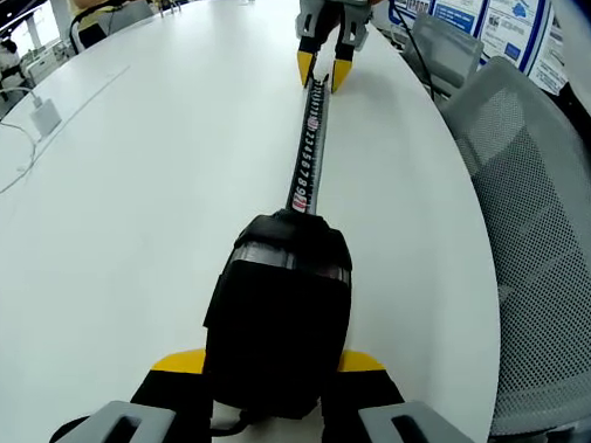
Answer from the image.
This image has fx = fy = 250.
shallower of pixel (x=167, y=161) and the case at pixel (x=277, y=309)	The case at pixel (x=277, y=309).
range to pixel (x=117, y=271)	5.7 in.
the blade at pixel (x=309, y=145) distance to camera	8.6 in.
